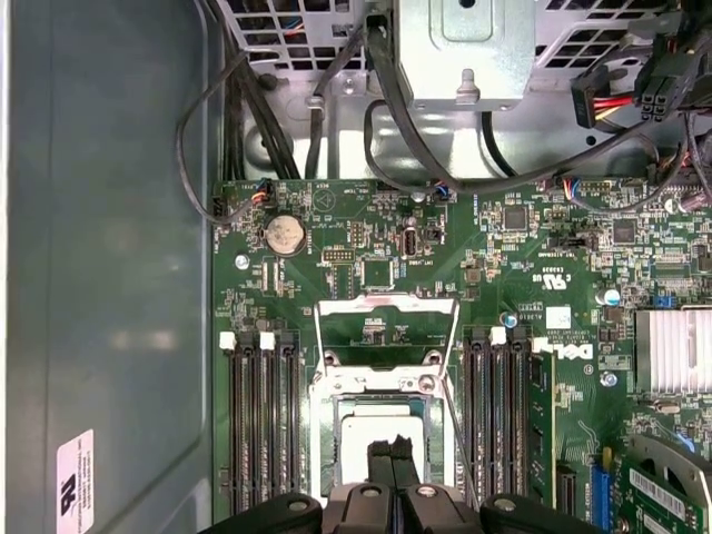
<question>Straight-line distance, the cpu cover at 386,302 to point 452,385?
A: 87 millimetres
B: 56 millimetres</question>
<answer>B</answer>
<question>Give the depth of the cpu cover at 386,302 relative to the camera.
A: 939 millimetres
B: 116 millimetres
C: 468 millimetres
D: 233 millimetres</question>
<answer>D</answer>
<question>Where along the depth axis is point 112,122, counting from the camera?
A: 74 millimetres
B: 207 millimetres
C: 105 millimetres
D: 147 millimetres</question>
<answer>D</answer>
<question>depth check: point 129,503 vs point 35,191, which is farther
A: point 35,191
B: point 129,503</question>
<answer>B</answer>
